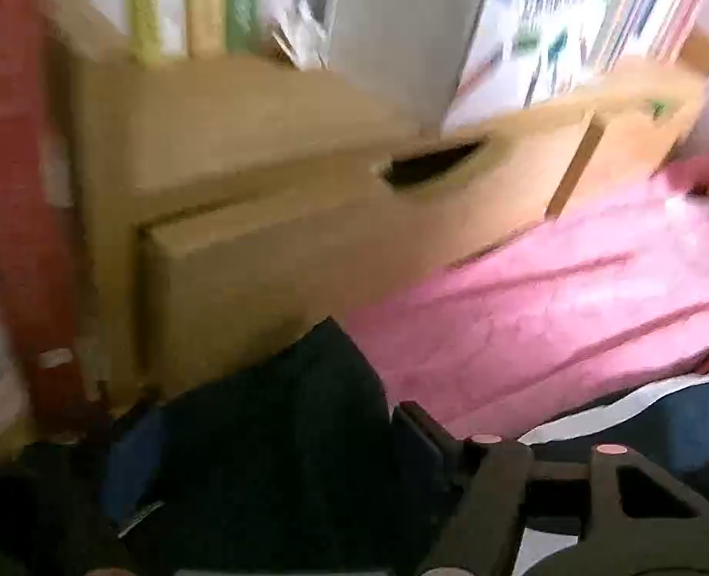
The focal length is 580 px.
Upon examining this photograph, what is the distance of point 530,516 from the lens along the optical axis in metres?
0.09

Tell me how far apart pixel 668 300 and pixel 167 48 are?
26.7cm

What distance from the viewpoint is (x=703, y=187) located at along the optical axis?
1.254ft

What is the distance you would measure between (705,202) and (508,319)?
266mm

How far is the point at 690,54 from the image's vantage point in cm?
37.6

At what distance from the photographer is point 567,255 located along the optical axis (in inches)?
10.93

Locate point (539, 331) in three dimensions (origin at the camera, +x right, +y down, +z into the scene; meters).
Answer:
(0.077, 0.018, 0.232)

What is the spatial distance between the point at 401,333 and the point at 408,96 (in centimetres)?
8.5

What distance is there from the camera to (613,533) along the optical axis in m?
0.07

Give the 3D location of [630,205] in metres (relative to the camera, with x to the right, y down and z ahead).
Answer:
(0.177, -0.052, 0.338)

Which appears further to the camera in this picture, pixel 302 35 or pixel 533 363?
pixel 533 363

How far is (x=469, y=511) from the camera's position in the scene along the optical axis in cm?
8.0

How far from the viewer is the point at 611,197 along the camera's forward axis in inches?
13.26

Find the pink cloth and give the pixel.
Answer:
[576,301]

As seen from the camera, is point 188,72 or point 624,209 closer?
point 188,72

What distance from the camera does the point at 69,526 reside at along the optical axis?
69 mm

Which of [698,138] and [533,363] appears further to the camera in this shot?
[698,138]

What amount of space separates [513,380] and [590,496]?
12.9cm
